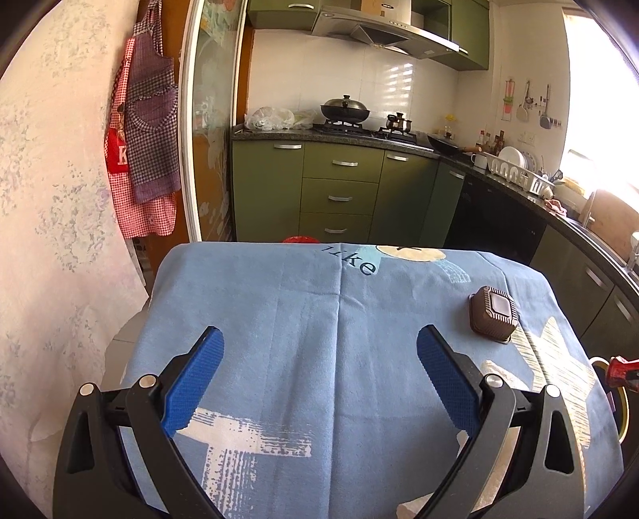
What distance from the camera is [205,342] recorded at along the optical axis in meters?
0.094

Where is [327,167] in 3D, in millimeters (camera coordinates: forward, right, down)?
(1313, 59, -539)

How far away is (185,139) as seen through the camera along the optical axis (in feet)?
1.954

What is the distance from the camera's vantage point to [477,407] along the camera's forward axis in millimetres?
56

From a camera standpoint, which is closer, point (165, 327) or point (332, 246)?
point (165, 327)

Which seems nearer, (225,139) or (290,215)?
(225,139)

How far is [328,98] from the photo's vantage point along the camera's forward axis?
149.5 centimetres

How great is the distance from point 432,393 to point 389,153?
1391 millimetres

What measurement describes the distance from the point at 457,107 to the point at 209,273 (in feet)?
7.422

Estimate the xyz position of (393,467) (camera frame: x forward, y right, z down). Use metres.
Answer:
(0.126, 0.056, 0.149)

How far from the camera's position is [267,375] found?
187 mm

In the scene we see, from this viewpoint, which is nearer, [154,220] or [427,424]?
[427,424]

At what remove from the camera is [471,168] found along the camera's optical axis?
1.091 meters

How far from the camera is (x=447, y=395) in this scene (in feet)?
0.247

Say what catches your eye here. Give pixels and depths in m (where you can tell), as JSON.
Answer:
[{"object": "pan", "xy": [346, 110], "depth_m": 1.260}, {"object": "box", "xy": [493, 315], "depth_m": 0.225}, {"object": "can", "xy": [618, 369]}]

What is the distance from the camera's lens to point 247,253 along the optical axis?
0.303 m

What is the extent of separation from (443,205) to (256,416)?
1.536 m

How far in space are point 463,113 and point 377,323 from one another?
6.989ft
